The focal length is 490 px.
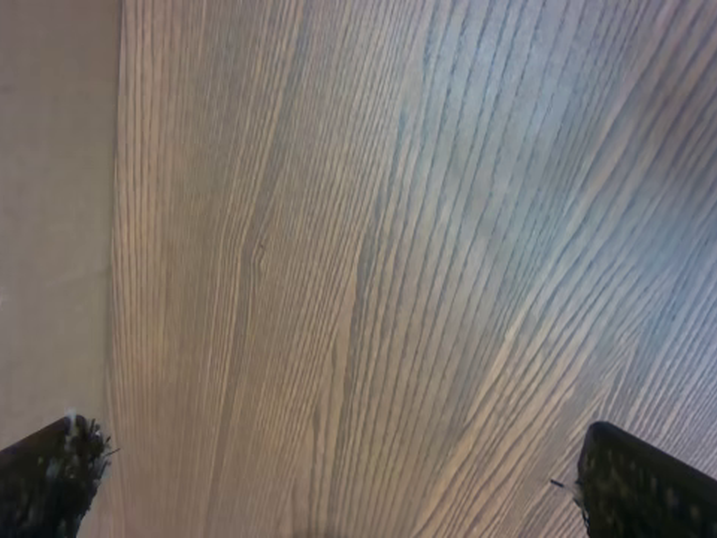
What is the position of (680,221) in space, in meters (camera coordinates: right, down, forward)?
(0.185, -0.027, 0.280)

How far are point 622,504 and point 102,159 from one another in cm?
47.3

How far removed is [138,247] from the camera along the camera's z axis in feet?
1.527

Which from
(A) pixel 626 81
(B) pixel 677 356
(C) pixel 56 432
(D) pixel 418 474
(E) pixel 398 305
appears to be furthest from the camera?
(D) pixel 418 474

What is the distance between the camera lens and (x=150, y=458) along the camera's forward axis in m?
0.563

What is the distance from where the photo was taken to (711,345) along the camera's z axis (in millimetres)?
293

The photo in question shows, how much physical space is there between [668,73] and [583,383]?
19.6 cm

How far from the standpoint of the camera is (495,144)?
0.308m

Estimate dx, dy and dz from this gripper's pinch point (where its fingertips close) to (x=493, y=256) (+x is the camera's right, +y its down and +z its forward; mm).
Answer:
(94, -43, 235)

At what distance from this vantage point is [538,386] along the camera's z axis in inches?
13.59

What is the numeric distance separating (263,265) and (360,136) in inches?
5.50

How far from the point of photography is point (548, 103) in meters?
0.289

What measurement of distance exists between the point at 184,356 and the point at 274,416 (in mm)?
112

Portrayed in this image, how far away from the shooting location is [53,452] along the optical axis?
0.078 m

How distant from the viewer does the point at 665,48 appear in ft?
0.849

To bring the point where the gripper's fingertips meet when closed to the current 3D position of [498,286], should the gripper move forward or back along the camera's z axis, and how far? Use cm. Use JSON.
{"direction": "forward", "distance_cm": 24.0}

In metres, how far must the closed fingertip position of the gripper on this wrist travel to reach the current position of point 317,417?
0.358

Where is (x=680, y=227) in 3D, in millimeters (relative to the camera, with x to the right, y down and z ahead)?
(185, -24, 281)

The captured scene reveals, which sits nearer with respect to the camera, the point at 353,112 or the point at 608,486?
the point at 608,486

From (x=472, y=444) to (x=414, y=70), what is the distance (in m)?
0.279

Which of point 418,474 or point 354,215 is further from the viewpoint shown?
point 418,474

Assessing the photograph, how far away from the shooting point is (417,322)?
0.368 m

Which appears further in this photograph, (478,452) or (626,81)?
(478,452)

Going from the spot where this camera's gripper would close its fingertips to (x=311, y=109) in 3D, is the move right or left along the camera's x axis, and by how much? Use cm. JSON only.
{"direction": "left", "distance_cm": 3.2}

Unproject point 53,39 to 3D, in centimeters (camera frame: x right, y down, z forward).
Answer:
(-23.0, -17.3, 35.6)

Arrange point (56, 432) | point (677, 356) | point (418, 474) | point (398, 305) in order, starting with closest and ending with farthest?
point (56, 432) → point (677, 356) → point (398, 305) → point (418, 474)

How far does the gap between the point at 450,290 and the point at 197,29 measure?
10.87 inches
